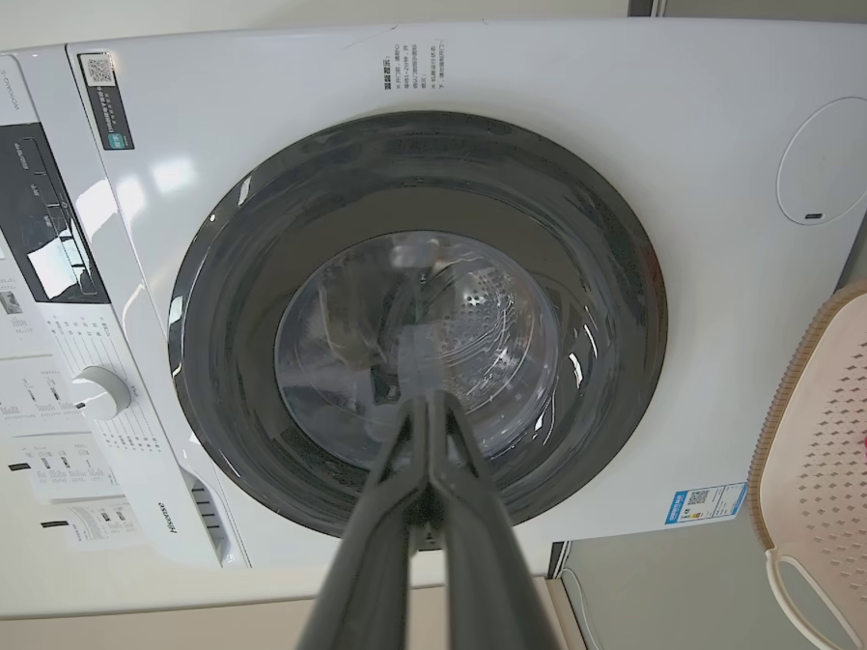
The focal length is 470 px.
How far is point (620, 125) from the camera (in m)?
0.359
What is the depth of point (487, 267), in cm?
44.4
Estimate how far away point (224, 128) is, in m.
0.354
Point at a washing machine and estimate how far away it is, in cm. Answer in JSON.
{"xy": [517, 213], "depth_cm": 37.9}
